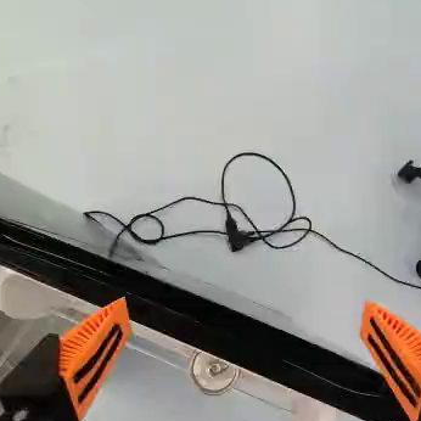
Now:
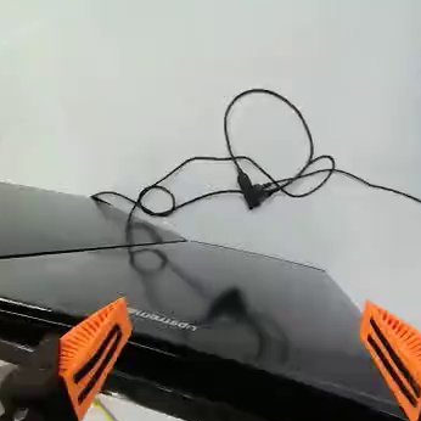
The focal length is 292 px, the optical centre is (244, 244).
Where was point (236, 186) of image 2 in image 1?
[223, 229]
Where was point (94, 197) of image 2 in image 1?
[86, 214]
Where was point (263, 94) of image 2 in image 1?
[259, 158]
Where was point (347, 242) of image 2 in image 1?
[314, 295]
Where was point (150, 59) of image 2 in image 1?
[168, 110]
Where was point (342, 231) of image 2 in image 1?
[311, 285]
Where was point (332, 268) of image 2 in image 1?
[298, 317]
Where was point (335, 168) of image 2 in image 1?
[311, 229]
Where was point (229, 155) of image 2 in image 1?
[222, 200]
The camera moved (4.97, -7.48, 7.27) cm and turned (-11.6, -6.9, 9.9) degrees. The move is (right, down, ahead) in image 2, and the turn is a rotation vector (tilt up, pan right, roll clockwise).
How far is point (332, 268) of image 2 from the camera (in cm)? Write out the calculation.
In image 1: (298, 317)
Lens distortion: small
Corrected for the turn = (298, 317) rotated by (11.6, 6.9, -9.9) degrees = (340, 245)
Shift in y = 245 - 268 = -23 px
Pixels from centre = 245 - 244 = 1 px
Depth = (focal length * move down - pixels from centre * move ahead) / shift = (292 * (-7.48) - 1 * 7.27) / (-23) = (-2184.16 - 7.27) / (-23) = -2191.43 / (-23) = 95.3 cm
